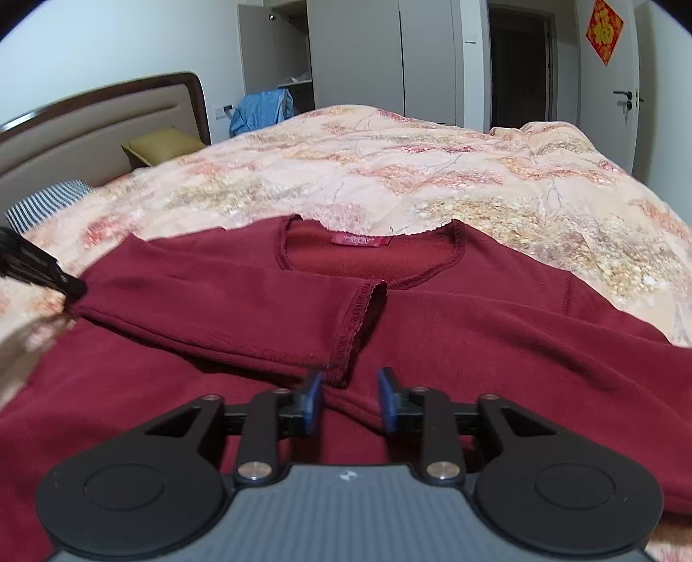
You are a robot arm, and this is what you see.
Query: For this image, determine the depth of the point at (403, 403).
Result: 9.6 cm
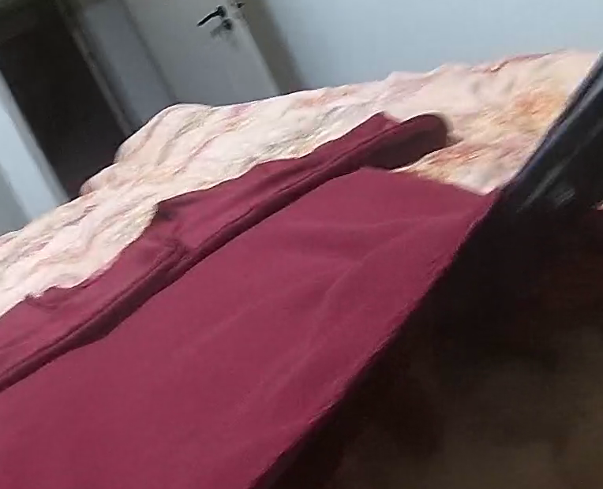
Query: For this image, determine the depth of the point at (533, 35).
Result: 168.2 cm
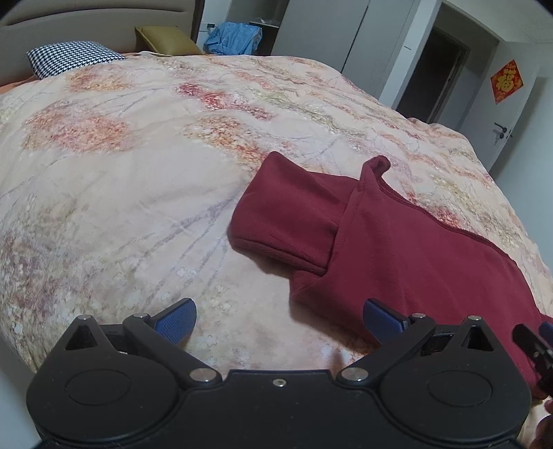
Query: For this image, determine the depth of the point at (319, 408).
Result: 5.1 cm
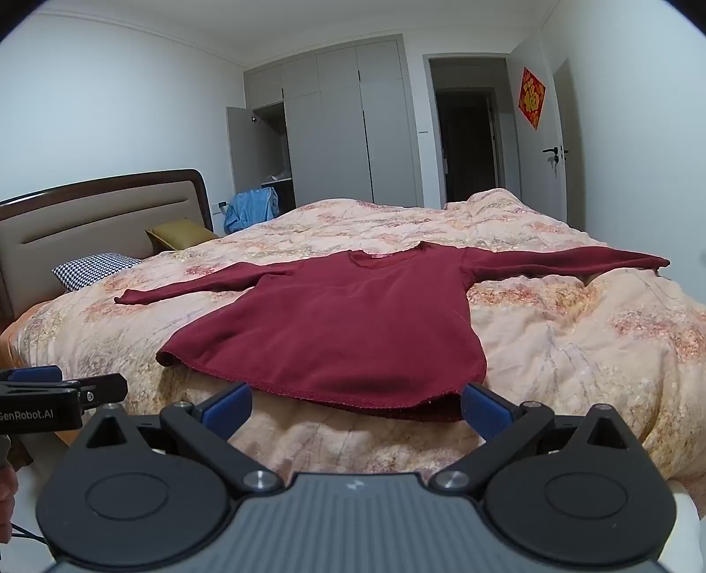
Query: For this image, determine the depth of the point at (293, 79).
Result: 274.8 cm
